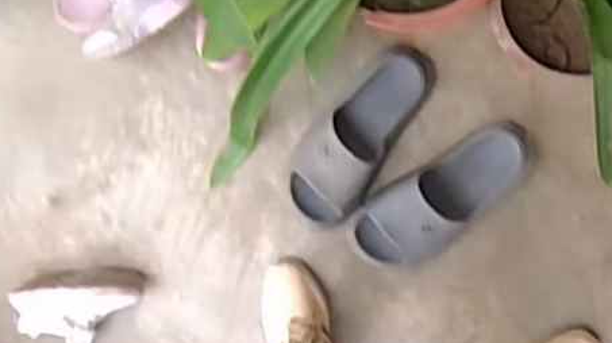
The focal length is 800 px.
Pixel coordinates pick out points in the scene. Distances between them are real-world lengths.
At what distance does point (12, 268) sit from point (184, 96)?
1.162 ft

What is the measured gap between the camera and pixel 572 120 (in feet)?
3.560

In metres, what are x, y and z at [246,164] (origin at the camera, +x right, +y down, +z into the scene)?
(-0.084, -0.011, 1.166)

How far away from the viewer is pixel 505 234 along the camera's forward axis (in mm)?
1111

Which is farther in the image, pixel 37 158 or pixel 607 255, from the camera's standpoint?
pixel 37 158

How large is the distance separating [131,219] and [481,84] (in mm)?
543

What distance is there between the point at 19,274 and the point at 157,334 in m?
0.218

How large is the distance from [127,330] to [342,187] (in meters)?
0.389

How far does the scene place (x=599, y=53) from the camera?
79.2cm

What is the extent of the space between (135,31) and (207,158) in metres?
0.208

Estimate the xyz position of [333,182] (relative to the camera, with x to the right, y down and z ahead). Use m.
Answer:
(0.038, 0.015, 1.103)

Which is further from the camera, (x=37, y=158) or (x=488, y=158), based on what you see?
(x=37, y=158)

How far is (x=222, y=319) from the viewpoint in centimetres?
119.0

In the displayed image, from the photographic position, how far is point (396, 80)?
110.3 cm

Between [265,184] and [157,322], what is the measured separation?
0.848 feet

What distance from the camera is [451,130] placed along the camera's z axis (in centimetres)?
113.7

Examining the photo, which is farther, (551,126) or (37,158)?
(37,158)

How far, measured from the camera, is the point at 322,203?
3.698 ft

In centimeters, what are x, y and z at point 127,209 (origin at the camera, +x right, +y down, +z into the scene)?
(-25.8, 5.5, 119.5)

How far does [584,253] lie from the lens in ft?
3.633

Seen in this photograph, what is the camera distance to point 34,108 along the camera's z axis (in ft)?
4.010
